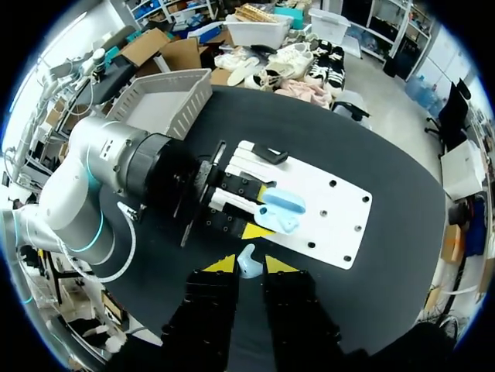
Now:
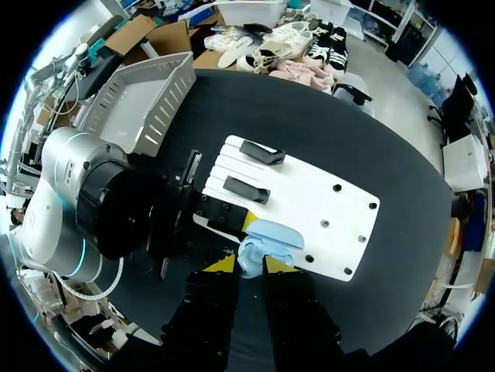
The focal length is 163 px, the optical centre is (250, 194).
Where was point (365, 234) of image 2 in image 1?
[360, 224]
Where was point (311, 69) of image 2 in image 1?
[311, 88]
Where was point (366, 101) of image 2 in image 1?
[363, 117]
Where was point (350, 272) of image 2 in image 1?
[350, 259]
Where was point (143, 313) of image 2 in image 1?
[146, 306]
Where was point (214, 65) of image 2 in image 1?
[224, 83]
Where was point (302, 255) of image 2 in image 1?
[305, 240]
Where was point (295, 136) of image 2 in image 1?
[296, 142]
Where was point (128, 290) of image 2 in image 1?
[133, 282]
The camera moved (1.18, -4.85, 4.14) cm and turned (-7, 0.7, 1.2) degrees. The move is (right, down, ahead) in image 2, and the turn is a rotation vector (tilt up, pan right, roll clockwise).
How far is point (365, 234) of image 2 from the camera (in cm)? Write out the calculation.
Match in image 1: (360, 224)
Lens distortion: too large to triangulate
Depth by eye ~ 22.7 cm
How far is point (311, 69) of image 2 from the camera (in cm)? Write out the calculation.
Match in image 1: (311, 88)
Lens distortion: too large to triangulate
Depth by eye ~ 46.8 cm
